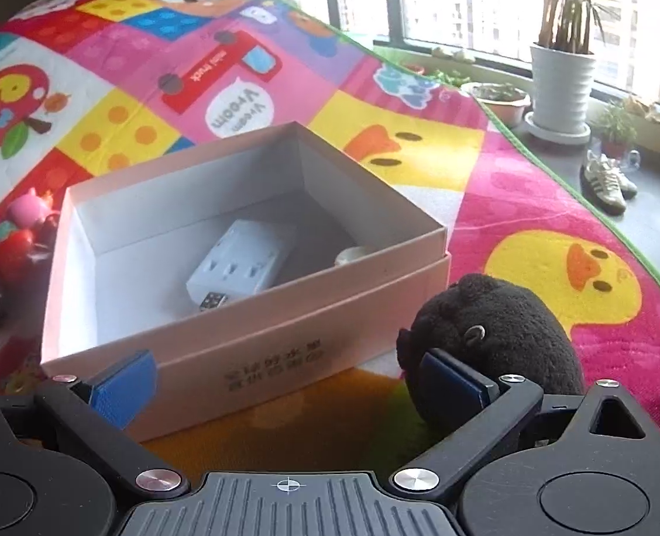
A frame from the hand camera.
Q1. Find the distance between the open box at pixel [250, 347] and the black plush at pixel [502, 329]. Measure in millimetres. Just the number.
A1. 106

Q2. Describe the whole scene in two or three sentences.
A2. A gripper with two jaws reaches over a colourful mat printed with cartoon pictures. A pink box with a white inside sits open on the mat with a white power strip in it, and a dark plush toy is beside it. Behind the mat there are potted plants and a pair of shoes near bright windows.

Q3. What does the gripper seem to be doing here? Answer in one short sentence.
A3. It seems to be picking up the black plush toy, perhaps to put it in the box.

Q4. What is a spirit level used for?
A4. Checking that a surface is level or upright

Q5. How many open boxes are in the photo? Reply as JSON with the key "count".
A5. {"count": 1}

